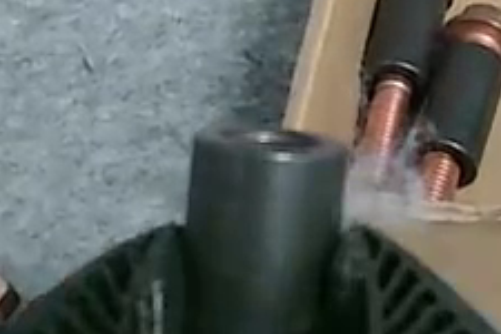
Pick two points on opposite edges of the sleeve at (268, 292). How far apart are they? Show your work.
True size: about 1.7 cm
Endpoints: (181, 282), (323, 299)
Size in the image = sqrt((323 - 181)^2 + (299 - 282)^2) = 143 px
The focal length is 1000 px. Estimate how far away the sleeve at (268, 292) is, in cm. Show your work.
Depth = focal length * true size / size in the image = 1000 * 1.7 / 143 = 11.9 cm
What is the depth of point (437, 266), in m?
0.197
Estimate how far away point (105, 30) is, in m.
0.297
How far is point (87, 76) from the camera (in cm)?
28.4
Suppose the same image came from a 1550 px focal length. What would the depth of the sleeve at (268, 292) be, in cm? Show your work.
Depth = focal length * true size / size in the image = 1550 * 1.7 / 143 = 18.4 cm
